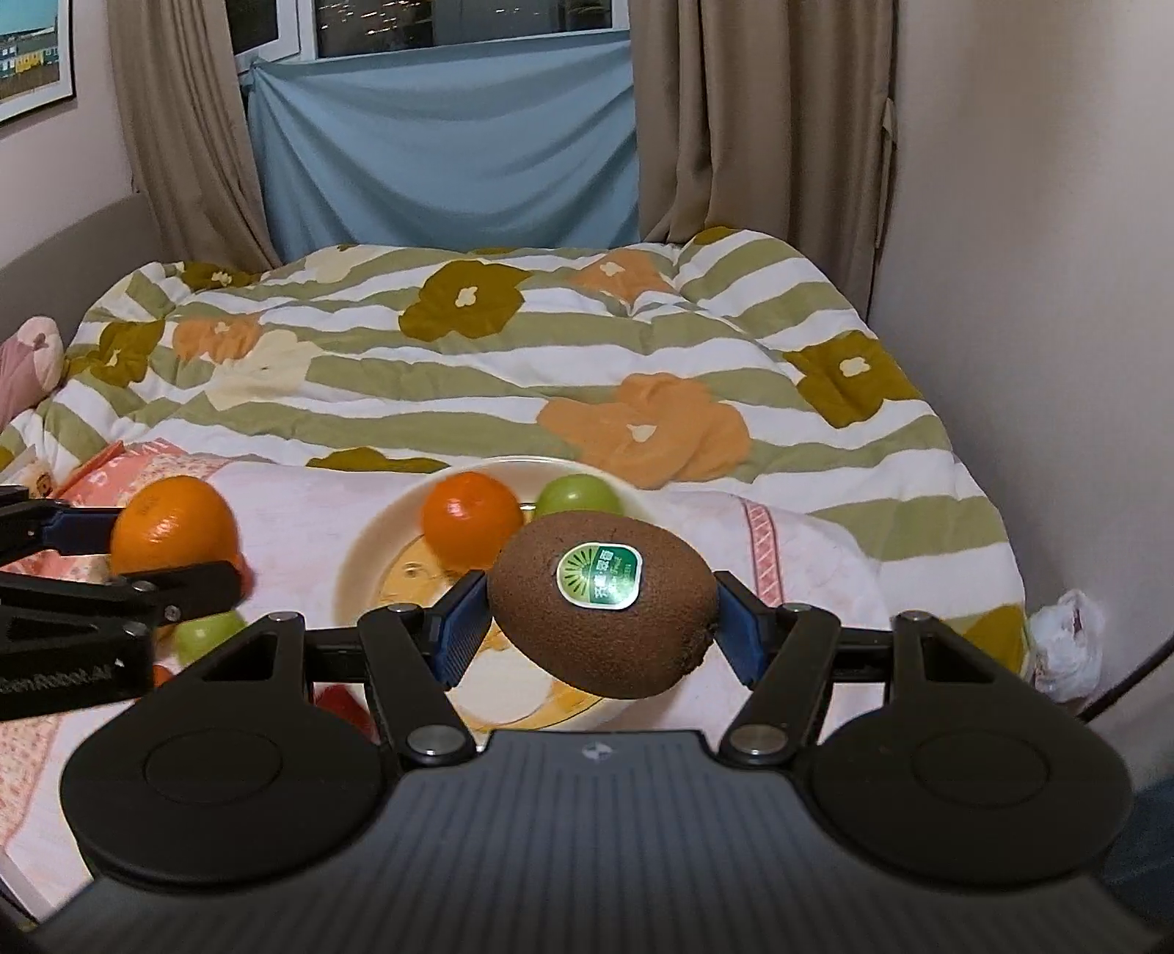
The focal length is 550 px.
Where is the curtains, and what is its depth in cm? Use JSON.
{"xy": [756, 125], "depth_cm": 101.0}
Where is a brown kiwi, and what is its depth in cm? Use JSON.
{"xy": [602, 606], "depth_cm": 11.5}
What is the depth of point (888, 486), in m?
0.576
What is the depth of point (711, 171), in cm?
105.9
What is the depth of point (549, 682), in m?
0.265
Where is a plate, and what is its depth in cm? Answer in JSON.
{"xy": [360, 580], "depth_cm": 30.0}
